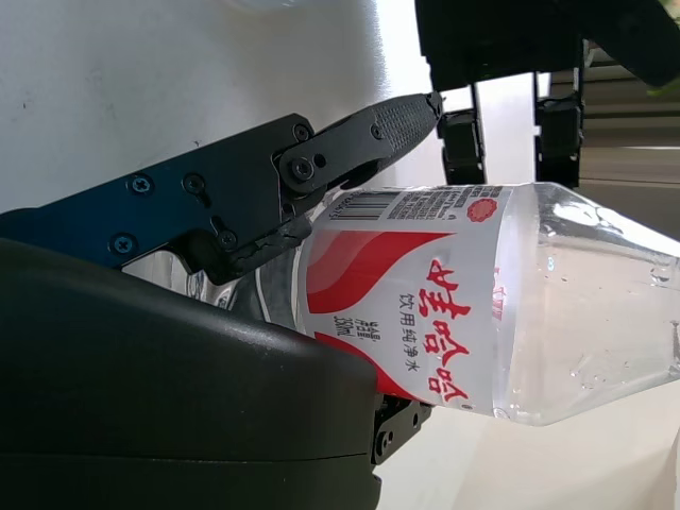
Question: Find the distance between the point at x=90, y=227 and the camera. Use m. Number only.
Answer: 0.067

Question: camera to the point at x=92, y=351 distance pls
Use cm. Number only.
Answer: 5.2

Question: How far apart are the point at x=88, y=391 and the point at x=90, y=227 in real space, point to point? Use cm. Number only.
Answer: 2.8

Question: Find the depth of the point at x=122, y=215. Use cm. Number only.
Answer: 6.9

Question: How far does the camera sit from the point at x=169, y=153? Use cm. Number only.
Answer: 15.7

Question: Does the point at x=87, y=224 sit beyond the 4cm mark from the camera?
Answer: yep

